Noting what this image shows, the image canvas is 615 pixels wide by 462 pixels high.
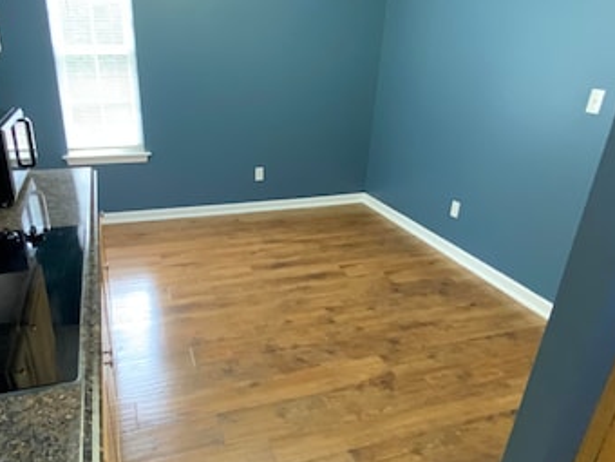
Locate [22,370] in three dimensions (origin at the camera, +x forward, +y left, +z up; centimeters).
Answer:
(79, 52, -26)

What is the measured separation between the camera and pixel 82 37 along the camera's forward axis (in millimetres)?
3183

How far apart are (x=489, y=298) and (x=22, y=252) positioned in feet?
8.76

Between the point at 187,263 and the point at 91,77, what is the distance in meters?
1.55

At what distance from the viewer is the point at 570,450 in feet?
4.66

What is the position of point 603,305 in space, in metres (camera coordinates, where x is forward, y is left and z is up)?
(1.19, -0.68, -0.18)

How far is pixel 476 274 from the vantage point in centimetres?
335

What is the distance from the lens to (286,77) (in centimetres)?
383

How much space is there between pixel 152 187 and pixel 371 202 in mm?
1976

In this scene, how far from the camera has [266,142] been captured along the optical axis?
12.9ft

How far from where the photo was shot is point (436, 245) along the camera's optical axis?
12.1 ft

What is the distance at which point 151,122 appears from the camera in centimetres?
351

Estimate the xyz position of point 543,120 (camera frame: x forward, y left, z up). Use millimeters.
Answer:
(2850, -1296, 612)

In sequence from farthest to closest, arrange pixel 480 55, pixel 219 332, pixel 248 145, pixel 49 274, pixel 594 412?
pixel 248 145
pixel 480 55
pixel 219 332
pixel 594 412
pixel 49 274

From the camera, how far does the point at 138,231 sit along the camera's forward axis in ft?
11.7

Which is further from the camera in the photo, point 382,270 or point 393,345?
point 382,270

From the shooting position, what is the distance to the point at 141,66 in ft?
11.0

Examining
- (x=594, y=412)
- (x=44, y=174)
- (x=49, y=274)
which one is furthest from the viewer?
(x=44, y=174)

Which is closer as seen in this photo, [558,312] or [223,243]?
[558,312]

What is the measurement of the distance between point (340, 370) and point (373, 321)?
504 mm

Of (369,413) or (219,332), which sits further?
(219,332)

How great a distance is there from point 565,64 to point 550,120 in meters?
0.29

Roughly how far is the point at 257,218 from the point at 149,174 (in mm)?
971
